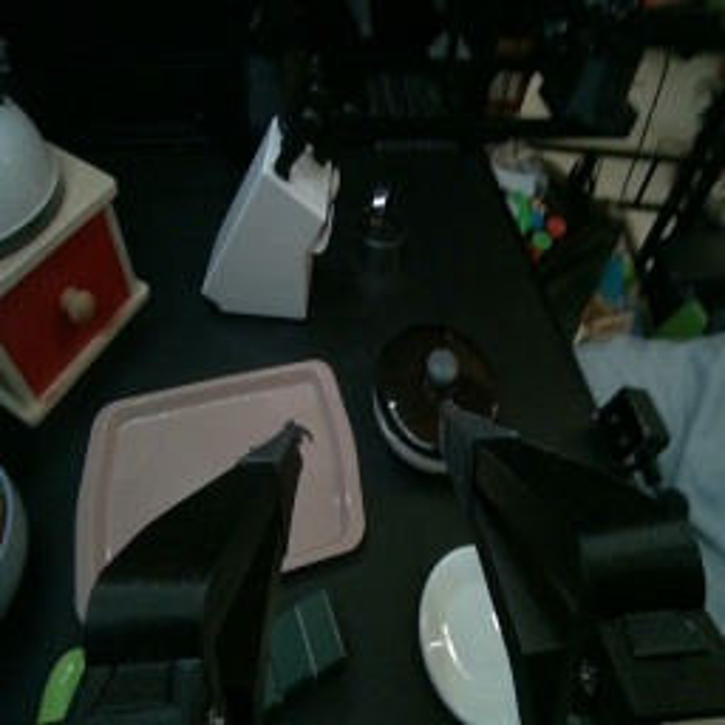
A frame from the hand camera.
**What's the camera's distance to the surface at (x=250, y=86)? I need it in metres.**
Depth: 0.562 metres.

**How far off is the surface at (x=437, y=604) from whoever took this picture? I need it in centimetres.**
About 32.9 centimetres.

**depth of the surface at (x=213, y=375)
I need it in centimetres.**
The camera is 44.4 centimetres from the surface at (x=213, y=375).

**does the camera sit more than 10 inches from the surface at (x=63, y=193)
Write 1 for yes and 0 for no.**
1

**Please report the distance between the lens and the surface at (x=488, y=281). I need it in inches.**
It's about 21.0 inches away.

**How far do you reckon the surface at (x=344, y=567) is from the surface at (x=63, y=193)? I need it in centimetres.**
About 34.7 centimetres.

